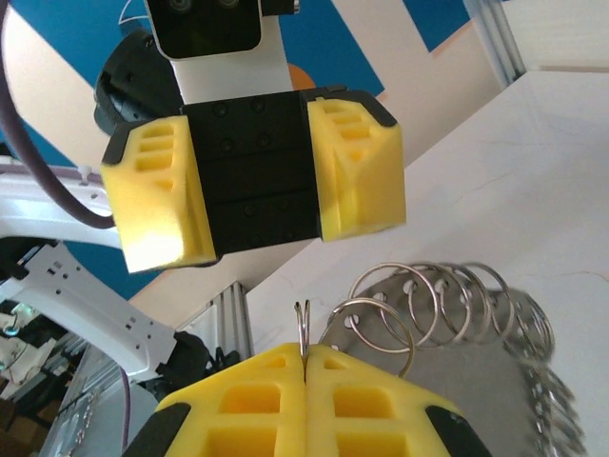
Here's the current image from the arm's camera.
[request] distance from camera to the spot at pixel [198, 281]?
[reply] around 32.0 inches
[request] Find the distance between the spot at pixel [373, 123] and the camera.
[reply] around 4.9 inches
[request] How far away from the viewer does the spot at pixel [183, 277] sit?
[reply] around 31.5 inches
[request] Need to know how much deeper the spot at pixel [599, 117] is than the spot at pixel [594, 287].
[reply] around 6.0 inches
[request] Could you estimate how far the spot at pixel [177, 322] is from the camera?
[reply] around 33.2 inches
